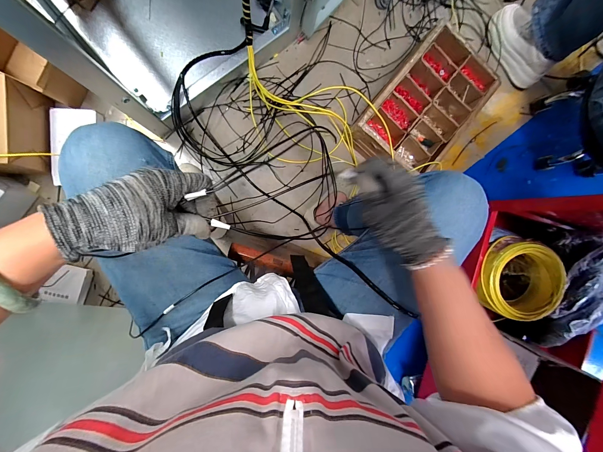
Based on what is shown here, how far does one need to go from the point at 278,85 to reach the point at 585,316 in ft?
3.292

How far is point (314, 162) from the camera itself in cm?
78.1

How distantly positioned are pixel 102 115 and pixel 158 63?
0.208 meters

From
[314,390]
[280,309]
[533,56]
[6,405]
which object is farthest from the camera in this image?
[533,56]

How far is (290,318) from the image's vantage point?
12.06 inches

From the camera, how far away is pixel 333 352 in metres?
0.307

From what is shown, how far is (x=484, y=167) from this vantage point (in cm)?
88.1

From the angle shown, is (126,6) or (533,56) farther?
(533,56)

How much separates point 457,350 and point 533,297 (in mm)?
594

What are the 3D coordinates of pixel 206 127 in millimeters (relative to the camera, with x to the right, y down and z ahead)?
(-268, -278, 730)

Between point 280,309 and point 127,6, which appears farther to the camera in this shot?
point 127,6

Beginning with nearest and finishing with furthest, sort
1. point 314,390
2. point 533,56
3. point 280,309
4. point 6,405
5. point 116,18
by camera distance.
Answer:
point 314,390
point 280,309
point 6,405
point 116,18
point 533,56

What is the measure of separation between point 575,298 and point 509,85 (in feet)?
2.171

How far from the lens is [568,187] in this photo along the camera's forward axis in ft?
3.131

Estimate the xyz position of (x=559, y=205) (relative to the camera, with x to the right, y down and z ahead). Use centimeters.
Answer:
(71.7, -5.7, 71.8)

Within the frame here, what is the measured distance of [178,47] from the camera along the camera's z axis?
27.80 inches

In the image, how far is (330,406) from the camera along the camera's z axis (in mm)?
187

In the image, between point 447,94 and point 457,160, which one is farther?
point 457,160

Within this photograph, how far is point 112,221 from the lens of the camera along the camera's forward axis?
20.7 centimetres

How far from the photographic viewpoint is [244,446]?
155 millimetres

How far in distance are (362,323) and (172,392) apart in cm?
28.2

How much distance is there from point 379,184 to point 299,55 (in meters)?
0.675

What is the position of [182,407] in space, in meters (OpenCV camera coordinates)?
(-0.094, 0.143, 0.203)
